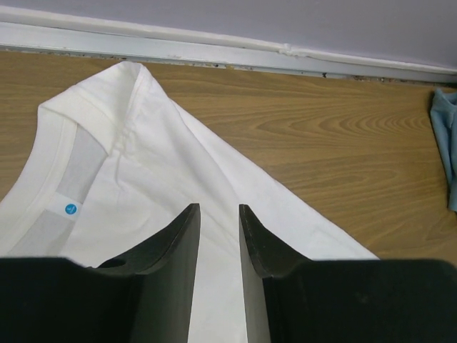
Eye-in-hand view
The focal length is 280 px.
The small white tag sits 15.5 cm from the gripper's fingertips.
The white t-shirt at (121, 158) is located 14.2 cm from the end effector's fingertips.
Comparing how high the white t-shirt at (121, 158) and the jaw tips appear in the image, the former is higher.
